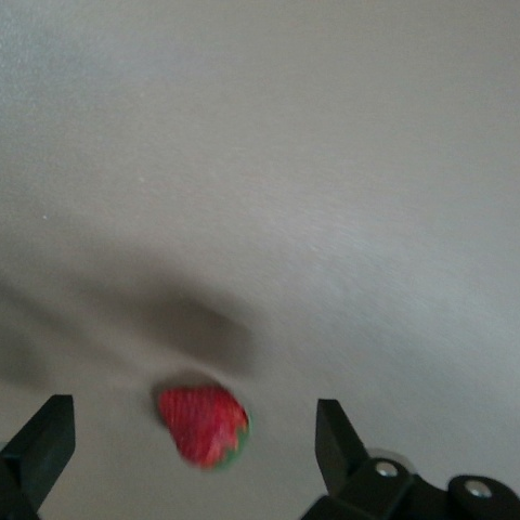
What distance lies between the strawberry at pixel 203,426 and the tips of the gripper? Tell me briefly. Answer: Something like 10 millimetres.
